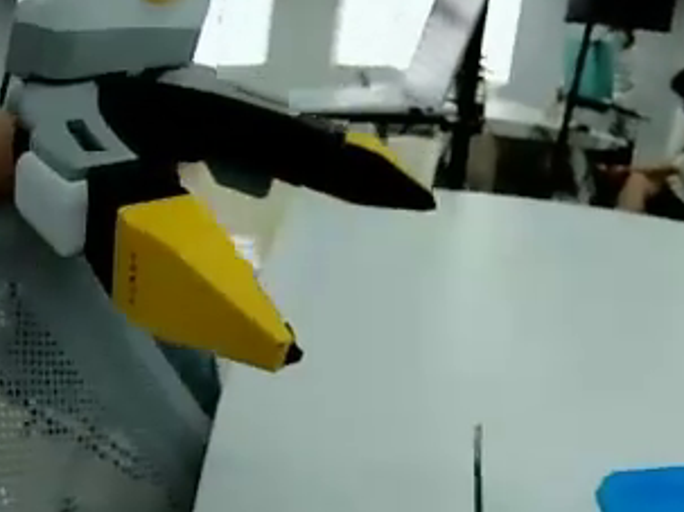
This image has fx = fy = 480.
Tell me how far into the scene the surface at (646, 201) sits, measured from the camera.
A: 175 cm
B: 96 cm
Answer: A
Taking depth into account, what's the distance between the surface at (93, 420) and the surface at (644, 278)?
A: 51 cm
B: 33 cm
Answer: A
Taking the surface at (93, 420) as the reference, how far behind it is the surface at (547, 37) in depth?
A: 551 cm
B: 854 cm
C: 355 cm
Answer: C
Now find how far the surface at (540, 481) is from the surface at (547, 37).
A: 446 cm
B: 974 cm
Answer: A
